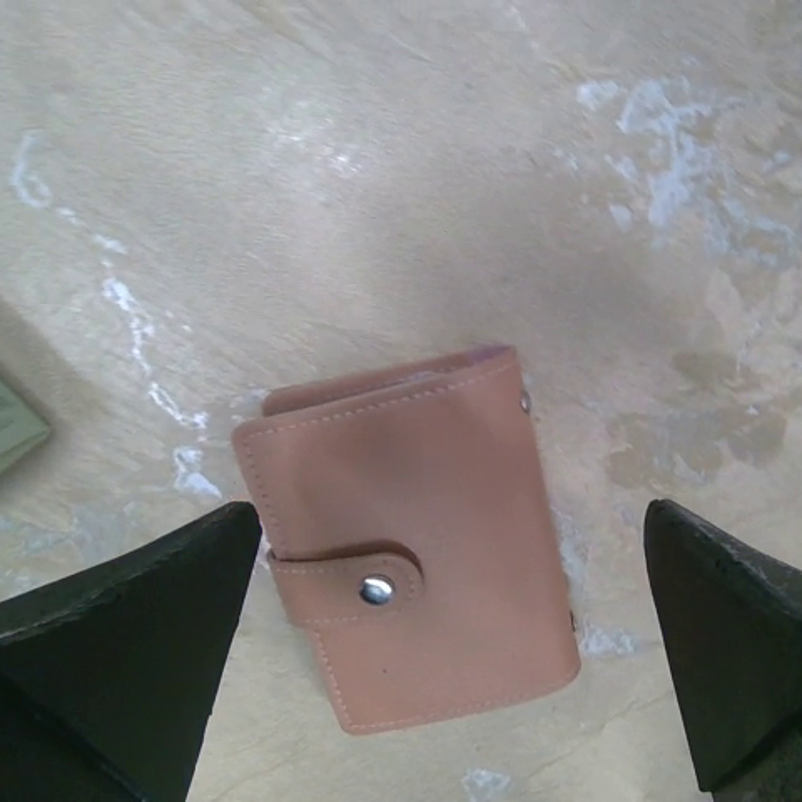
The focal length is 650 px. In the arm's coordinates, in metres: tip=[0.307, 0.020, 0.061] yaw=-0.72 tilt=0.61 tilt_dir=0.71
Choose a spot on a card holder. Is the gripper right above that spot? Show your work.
Card holder: pixel (411, 542)
Spot straight below the gripper: (442, 476)
Offset right in the picture ≈ -0.009 m
Offset up in the picture ≈ -0.019 m
Picture right, in the arm's axes = (cos(yaw), sin(yaw)) = (cos(-0.72), sin(-0.72)) = (0.752, -0.659)
Picture up, in the arm's axes = (-sin(yaw), cos(yaw)) = (0.659, 0.752)
Move = offset right × picture right + offset up × picture up = -0.009 × (0.752, -0.659) + (-0.019) × (0.659, 0.752) = (-0.019, -0.008) m
New position = tip + move = (0.307, 0.020) + (-0.019, -0.008) = (0.288, 0.012) m
Distance to move = √((-0.019)² + (-0.008)²) = 0.021 m
Lined up (within 0.02 m)? 0.021 ≥ 0.02, so no
